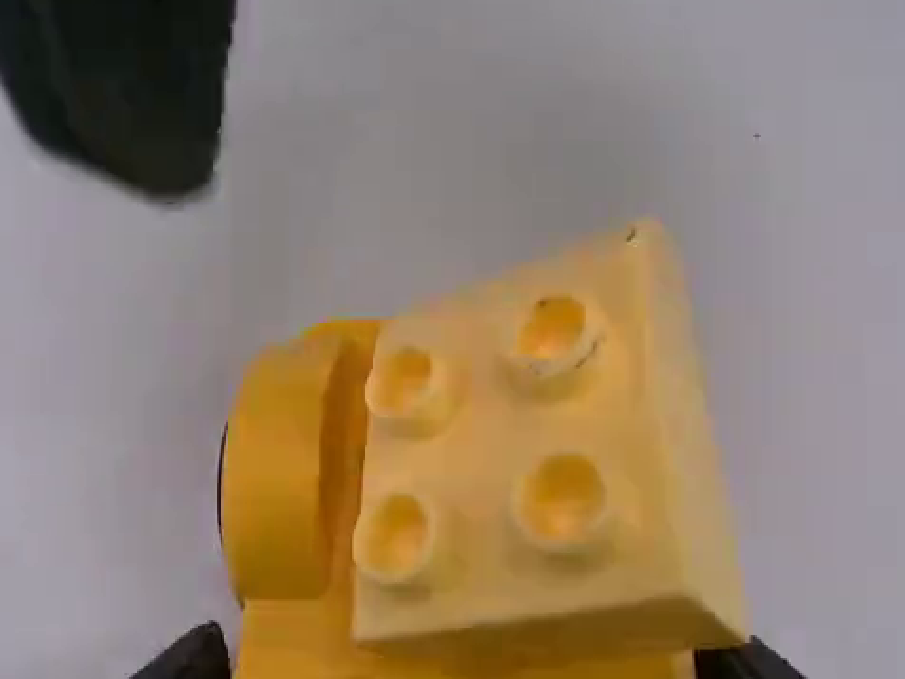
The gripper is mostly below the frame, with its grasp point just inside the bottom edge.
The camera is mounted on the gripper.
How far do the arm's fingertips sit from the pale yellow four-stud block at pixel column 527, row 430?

The gap is 0.040 m.

